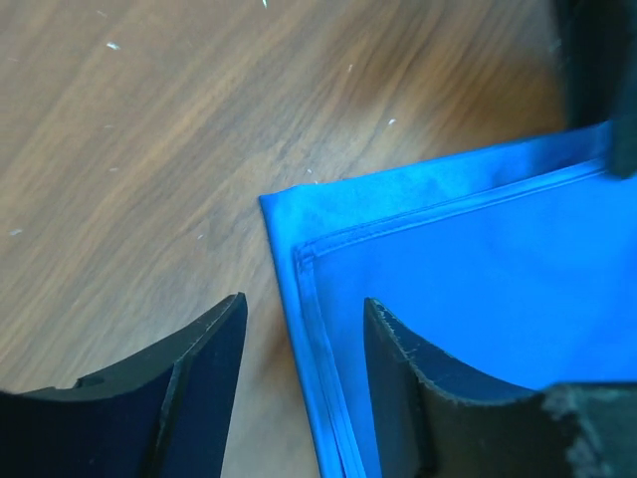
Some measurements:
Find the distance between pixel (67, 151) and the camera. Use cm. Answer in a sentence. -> From the lens, pixel (67, 151) is about 20.2 cm away.
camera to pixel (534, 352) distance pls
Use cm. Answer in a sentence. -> From where the picture was taken, pixel (534, 352) is about 19.9 cm away.
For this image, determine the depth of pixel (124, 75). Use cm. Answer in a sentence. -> Seen from the camera, pixel (124, 75) lies at a depth of 20.7 cm.
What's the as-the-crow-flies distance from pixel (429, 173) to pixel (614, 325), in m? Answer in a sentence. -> Measured in 3D, the distance from pixel (429, 173) to pixel (614, 325) is 0.125 m.
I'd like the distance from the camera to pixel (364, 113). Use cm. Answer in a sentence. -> The distance between the lens and pixel (364, 113) is 20.9 cm.
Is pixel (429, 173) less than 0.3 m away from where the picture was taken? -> Yes
